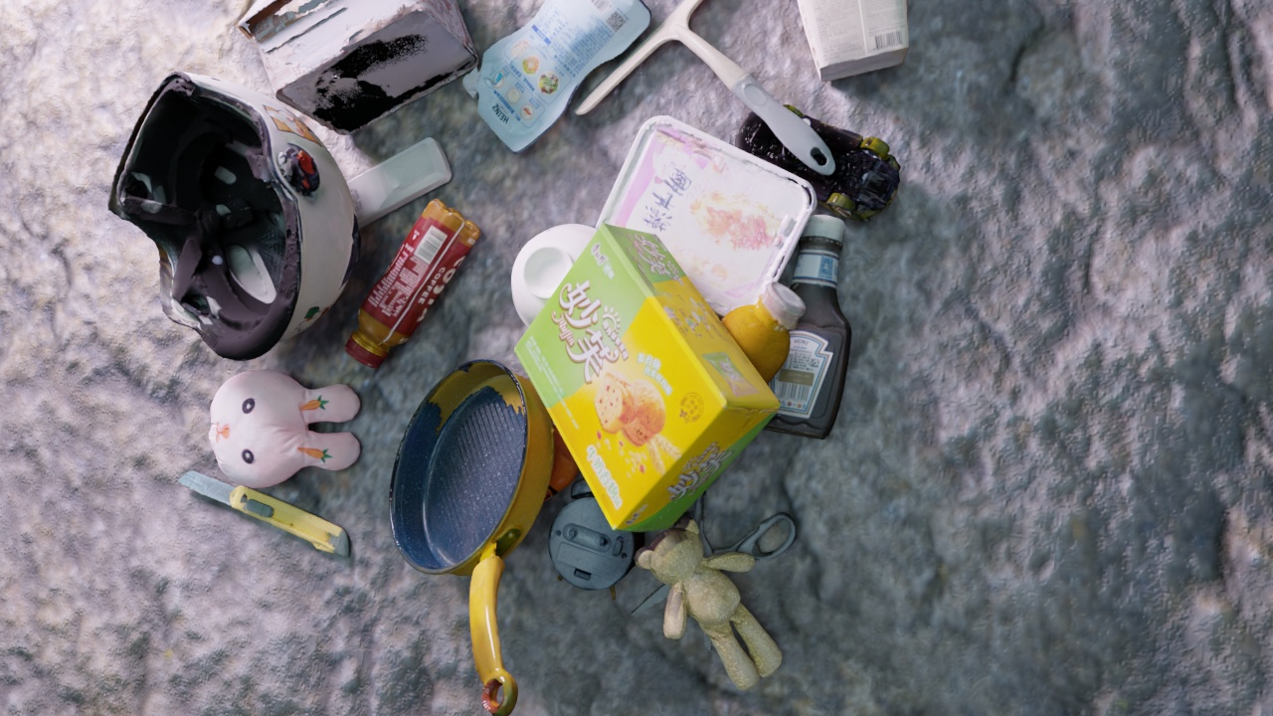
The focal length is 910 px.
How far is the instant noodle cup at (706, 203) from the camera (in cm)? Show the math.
Edges: (617, 176), (789, 260)
Physical size ≈ 17.4 cm
Apparent size = √((789 - 617)² + (260 - 176)²) = 191 px
Distance from the camera = focal length · physical size / apparent size = 910 · 17.4 / 191 = 82.9 cm
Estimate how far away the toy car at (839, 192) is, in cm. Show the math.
Edges: (752, 112), (887, 206)
Physical size ≈ 14.7 cm
Apparent size = √((887 - 752)² + (206 - 112)²) = 165 px
Distance from the camera = focal length · physical size / apparent size = 910 · 14.7 / 165 = 81.1 cm
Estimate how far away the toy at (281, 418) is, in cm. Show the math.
Edges: (208, 439), (358, 439)
Physical size ≈ 15.3 cm
Apparent size = 358 - 208 = 150 px
Distance from the camera = focal length · physical size / apparent size = 910 · 15.3 / 150 = 92.8 cm
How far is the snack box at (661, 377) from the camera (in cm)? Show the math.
Edges: (562, 278), (710, 485)
Physical size ≈ 21.2 cm
Apparent size = √((710 - 562)² + (485 - 278)²) = 254 px
Distance from the camera = focal length · physical size / apparent size = 910 · 21.2 / 254 = 76.0 cm
